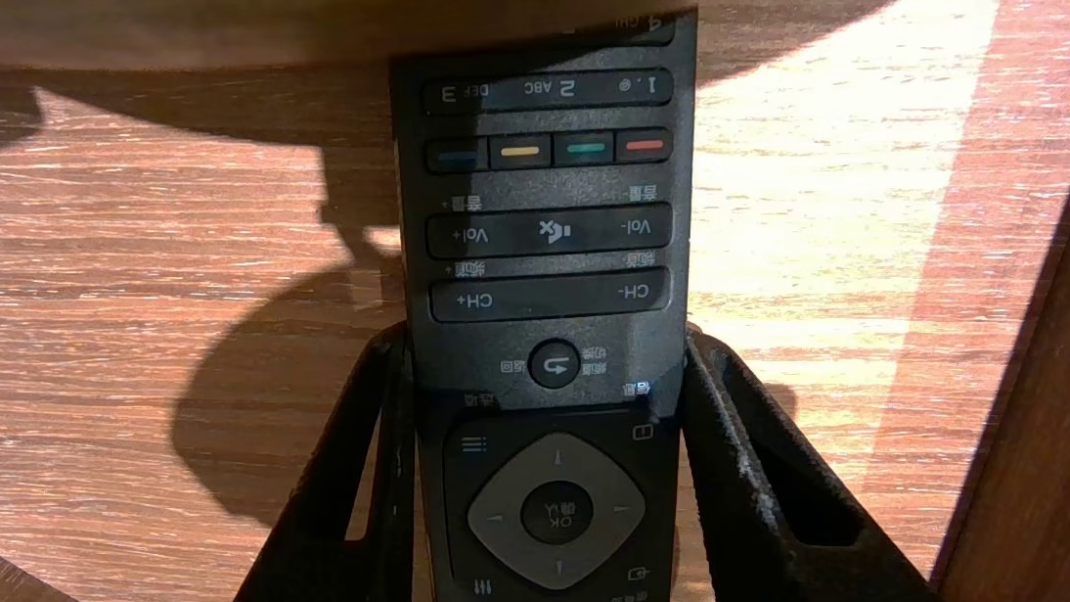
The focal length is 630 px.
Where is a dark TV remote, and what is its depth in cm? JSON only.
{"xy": [543, 125], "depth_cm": 7.6}
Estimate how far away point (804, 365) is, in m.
0.13
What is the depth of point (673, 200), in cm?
7.8
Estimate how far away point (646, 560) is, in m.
0.09
